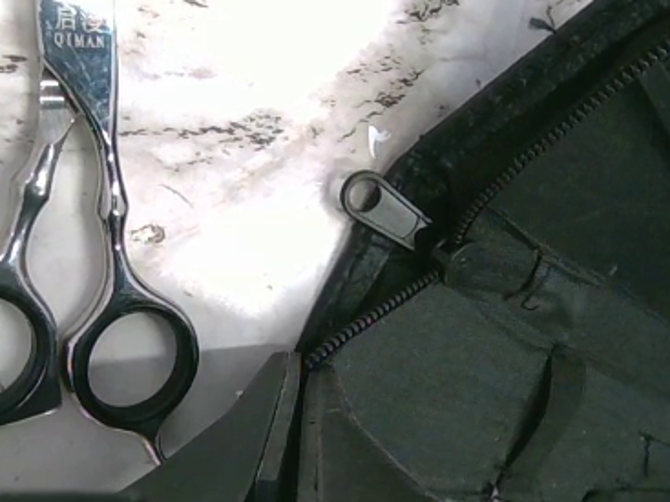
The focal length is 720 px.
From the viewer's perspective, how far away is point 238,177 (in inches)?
5.31

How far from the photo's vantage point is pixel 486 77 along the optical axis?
0.540 ft

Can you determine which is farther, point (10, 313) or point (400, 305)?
point (400, 305)

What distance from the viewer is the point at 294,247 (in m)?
0.146

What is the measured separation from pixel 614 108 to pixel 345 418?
92mm

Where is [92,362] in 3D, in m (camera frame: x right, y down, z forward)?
(-0.044, 0.020, 0.127)

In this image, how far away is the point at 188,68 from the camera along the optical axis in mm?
125

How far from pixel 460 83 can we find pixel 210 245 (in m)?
0.068

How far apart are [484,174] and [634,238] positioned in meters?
0.056

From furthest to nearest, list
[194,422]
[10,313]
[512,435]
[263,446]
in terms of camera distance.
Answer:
[512,435] > [194,422] > [10,313] > [263,446]

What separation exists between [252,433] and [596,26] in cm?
10.0

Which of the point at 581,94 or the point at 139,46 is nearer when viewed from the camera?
the point at 139,46

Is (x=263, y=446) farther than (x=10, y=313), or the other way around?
(x=10, y=313)

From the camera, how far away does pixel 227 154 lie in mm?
133

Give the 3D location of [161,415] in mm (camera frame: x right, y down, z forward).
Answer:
(-33, 31, 133)

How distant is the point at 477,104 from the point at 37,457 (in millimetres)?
108

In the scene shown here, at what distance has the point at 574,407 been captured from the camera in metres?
0.206

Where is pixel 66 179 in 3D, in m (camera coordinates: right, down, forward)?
(-0.044, -0.012, 0.117)

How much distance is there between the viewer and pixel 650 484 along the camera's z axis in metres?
0.247

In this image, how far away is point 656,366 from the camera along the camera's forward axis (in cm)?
22.2

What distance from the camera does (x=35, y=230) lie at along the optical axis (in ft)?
0.382

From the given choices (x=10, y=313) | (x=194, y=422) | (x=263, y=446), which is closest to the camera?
(x=263, y=446)
